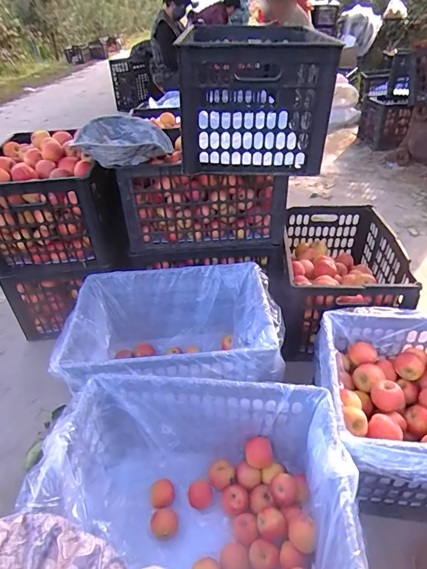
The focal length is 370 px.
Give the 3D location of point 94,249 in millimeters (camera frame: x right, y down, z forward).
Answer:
(-343, -100, 1066)

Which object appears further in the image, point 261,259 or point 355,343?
point 261,259

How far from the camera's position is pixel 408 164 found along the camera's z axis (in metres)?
2.48

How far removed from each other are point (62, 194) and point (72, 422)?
0.57 metres

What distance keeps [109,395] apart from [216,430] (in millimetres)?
241

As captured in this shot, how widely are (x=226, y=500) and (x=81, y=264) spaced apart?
729 mm

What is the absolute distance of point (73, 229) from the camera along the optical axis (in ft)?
3.36

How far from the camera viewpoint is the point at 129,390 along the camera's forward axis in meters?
0.77

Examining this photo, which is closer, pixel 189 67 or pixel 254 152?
pixel 189 67

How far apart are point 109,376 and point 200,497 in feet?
1.06

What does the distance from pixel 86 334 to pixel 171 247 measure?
0.39 metres

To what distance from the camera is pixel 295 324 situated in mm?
1054

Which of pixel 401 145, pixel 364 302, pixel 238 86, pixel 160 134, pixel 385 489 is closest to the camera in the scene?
pixel 385 489

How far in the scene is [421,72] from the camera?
209.9 cm

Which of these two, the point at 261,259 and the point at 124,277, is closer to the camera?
the point at 124,277

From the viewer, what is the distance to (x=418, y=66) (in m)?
2.05

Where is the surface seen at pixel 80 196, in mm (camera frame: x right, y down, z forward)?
(-348, -231, 965)

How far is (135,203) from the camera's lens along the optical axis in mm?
1058

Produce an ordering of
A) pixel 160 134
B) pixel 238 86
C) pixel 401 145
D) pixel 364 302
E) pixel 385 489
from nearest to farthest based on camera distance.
1. pixel 385 489
2. pixel 238 86
3. pixel 364 302
4. pixel 160 134
5. pixel 401 145

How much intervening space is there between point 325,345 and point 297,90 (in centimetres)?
60.0

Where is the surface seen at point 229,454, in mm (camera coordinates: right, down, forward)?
(35, 377, 820)

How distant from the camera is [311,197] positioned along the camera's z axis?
7.154ft

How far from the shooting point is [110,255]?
110.9cm
